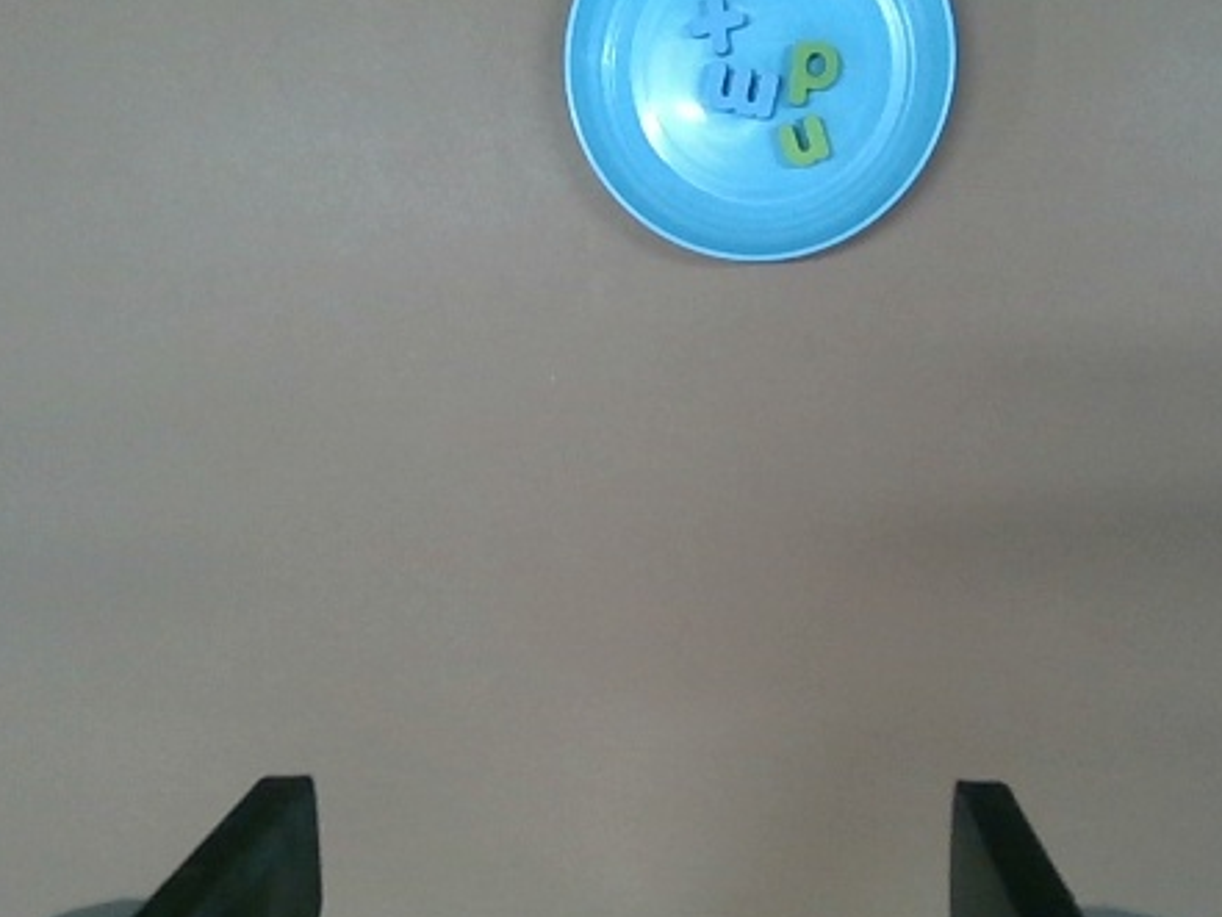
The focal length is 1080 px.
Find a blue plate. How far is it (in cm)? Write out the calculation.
Position in the image: (763, 34)
Endpoints: (566, 58), (954, 58)
Apparent span = 954 − 566 = 388 px
Actual span ≈ 19.8 cm
Depth = focal length × actual span ÷ apparent span = 1080 × 19.8 ÷ 388 = 55.1 cm
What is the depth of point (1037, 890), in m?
0.119
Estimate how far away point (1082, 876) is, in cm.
63.9
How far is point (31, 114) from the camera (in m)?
0.601
